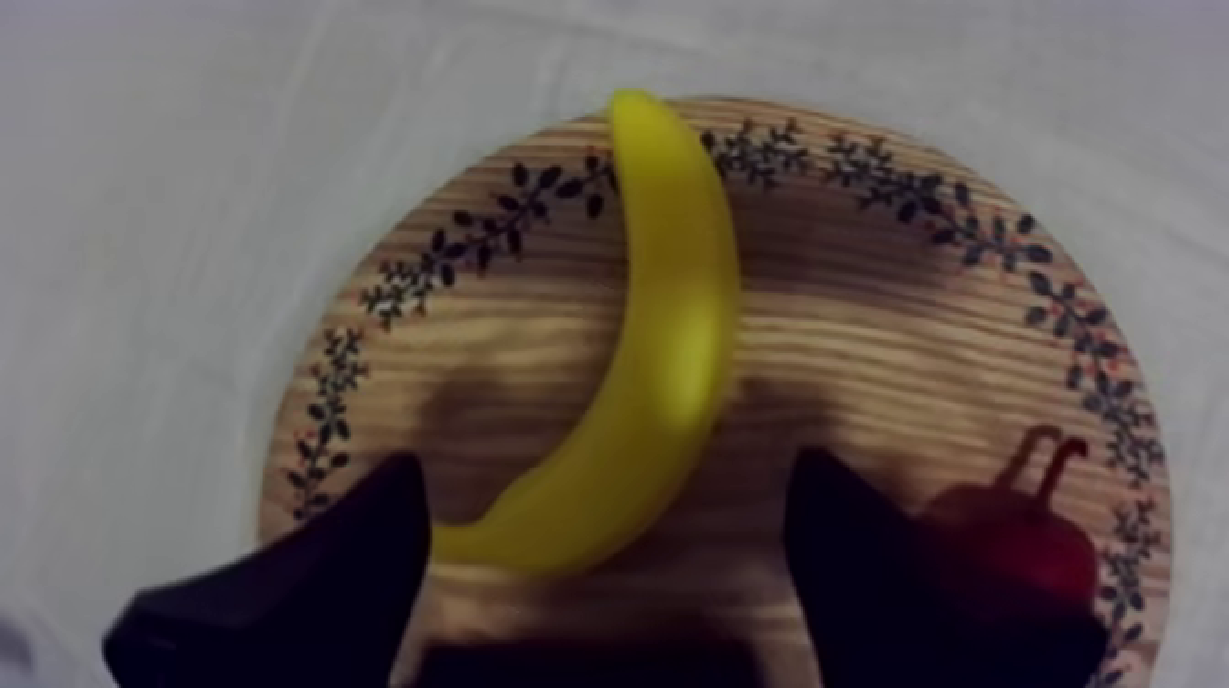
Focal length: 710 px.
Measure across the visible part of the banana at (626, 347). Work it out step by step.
Physical span: about 13.1 cm
Opposite edges: (532, 575), (707, 155)
Span in pixels = sqrt((707 - 532)^2 + (575 - 155)^2) = 455 px
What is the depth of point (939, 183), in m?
0.196
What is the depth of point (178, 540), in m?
0.241
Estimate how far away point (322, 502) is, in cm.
22.1
